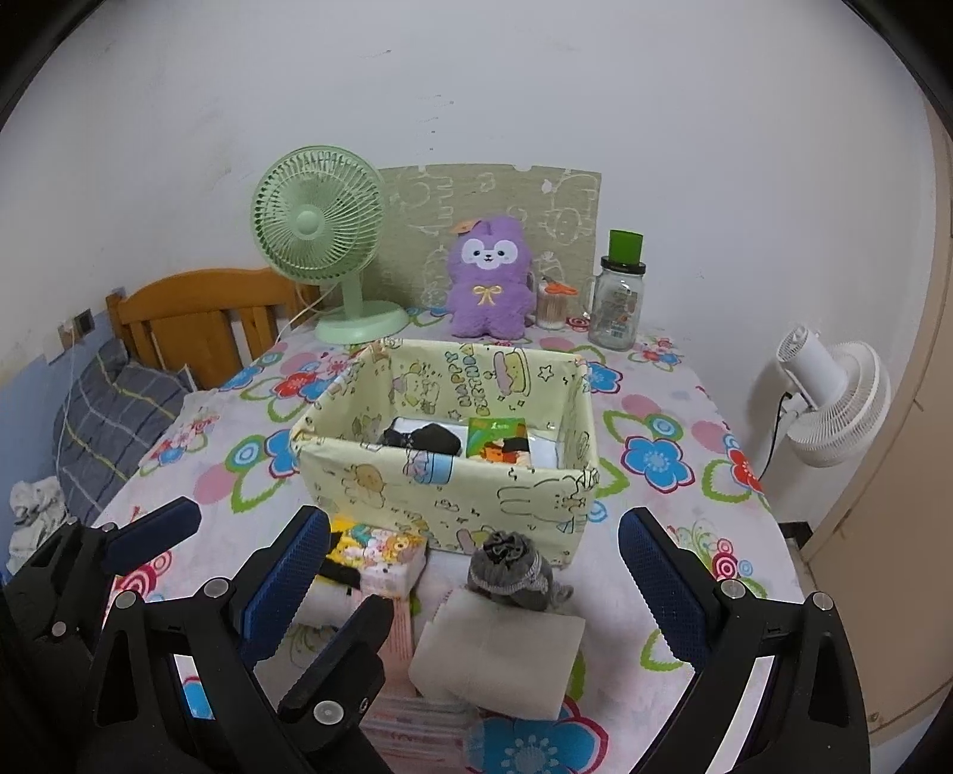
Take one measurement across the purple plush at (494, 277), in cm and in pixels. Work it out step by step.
True size ≈ 13.0 cm
Edge pixels: (449, 277), (530, 277)
Size in the image = 530 − 449 = 81 px
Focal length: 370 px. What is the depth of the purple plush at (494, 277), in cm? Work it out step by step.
Distance = focal length × true size / size in the image = 370 × 13.0 / 81 = 59.4 cm
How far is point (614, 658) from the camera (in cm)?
18.2
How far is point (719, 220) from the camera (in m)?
0.509
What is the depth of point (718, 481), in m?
0.305
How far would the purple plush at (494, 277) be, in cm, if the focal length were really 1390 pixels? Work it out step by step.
Distance = focal length × true size / size in the image = 1390 × 13.0 / 81 = 223.1 cm
